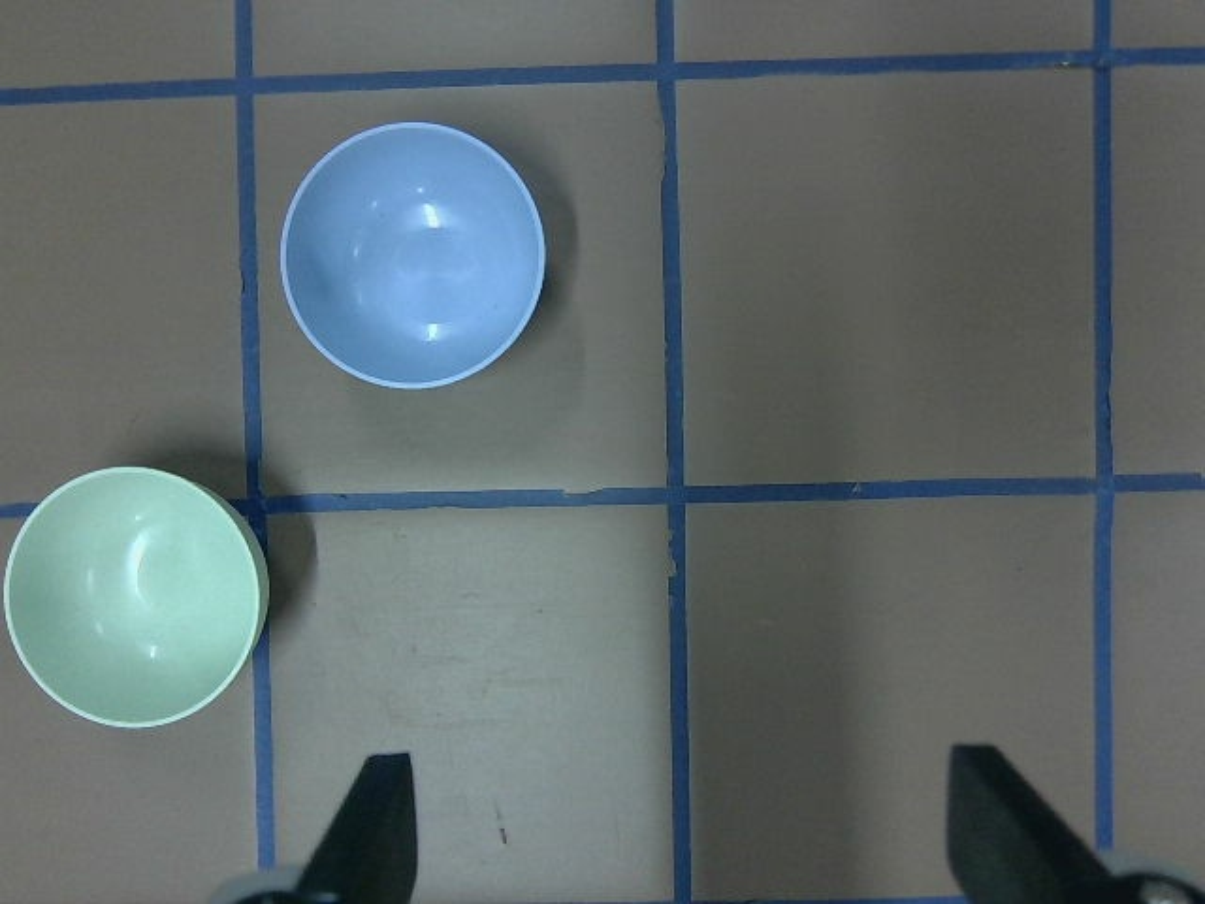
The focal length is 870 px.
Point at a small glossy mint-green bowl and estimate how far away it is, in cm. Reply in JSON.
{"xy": [136, 579], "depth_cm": 49.9}
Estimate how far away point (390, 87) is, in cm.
49.7
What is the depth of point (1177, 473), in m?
0.493
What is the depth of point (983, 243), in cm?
49.2
